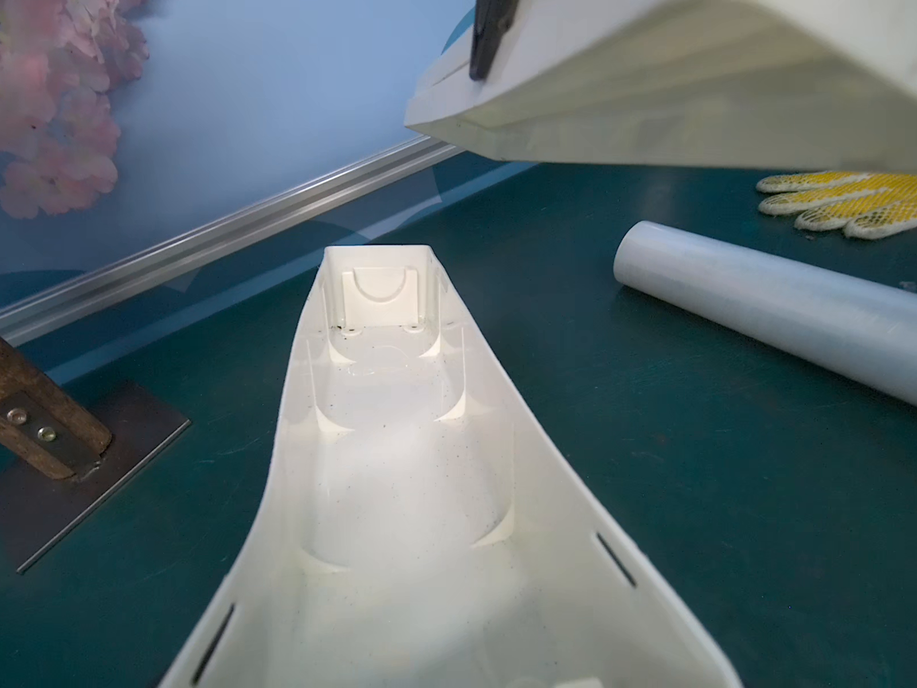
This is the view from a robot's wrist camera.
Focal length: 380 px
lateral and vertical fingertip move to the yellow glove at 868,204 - 330mm to the right; 57mm up
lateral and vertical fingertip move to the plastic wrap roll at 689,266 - 171mm to the right; 24mm up
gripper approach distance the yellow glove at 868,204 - 253mm
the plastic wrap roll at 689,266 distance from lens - 264mm
